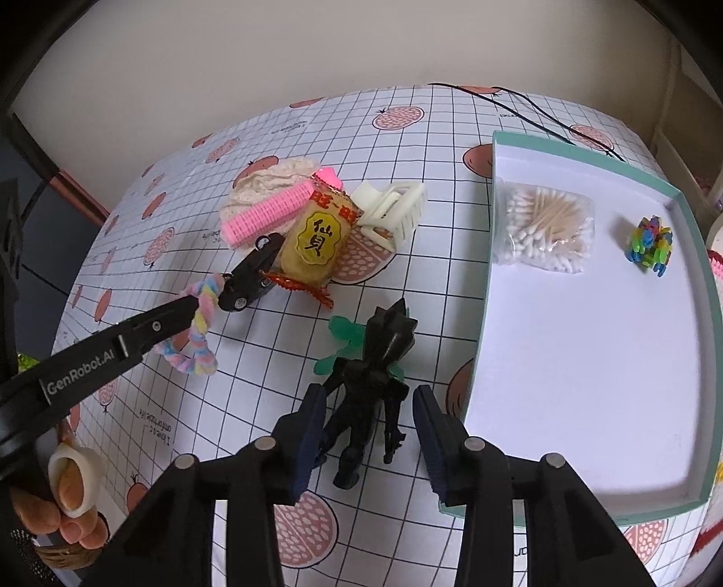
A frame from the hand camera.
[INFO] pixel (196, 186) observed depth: 355 millimeters
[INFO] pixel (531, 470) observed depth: 64 millimeters
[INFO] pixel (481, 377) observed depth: 152 millimeters
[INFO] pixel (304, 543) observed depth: 136 millimeters
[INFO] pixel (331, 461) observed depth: 157 millimeters
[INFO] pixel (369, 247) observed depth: 211 millimeters
